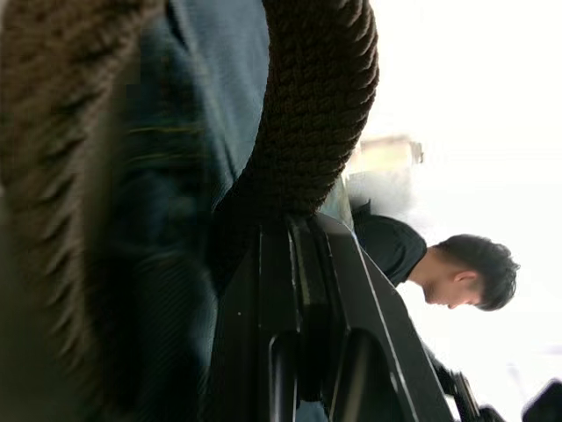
What depth does the camera see the surface at <310, 220> at? Tell me briefly.
Roughly 0.090 m.
How far does the surface at <418, 246> lie from the point of view of this shot? Tell me briefly.
0.956 m, roughly.
Is the surface at <340, 127> less than 0.04 m away from where the picture was taken? Return a boolean.
false
What is the direct line distance between the surface at <213, 166> and the surface at <522, 107>? Answer in a sentence.
I get 0.951 m.
For this image, determine the depth of the surface at <213, 166>. Tell me briefly.
0.124 m or so.
What depth would a depth sensor at the camera report for the surface at <335, 68>? Tell me briefly.
0.078 m.
Identify the one closer to the camera: the surface at <522, 107> or the surface at <208, 18>. Tell me briefly.
the surface at <208, 18>
